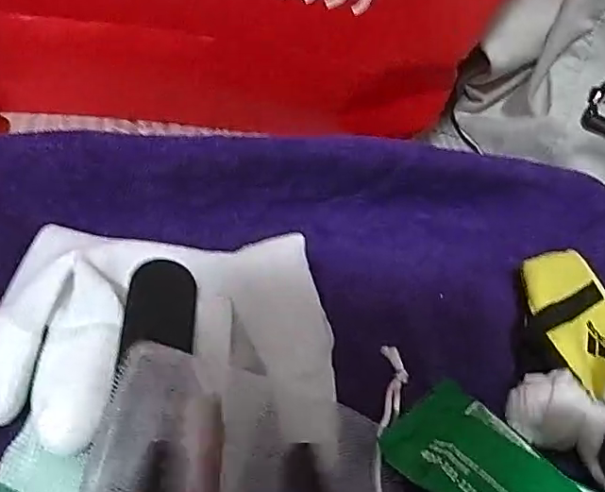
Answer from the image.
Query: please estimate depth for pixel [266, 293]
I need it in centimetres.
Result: 17.3
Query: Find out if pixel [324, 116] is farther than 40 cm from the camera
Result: no
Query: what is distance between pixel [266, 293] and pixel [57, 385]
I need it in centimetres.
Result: 6.7
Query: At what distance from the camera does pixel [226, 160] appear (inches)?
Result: 8.3
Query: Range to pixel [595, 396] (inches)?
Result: 8.3
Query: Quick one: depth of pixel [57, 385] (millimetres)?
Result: 139
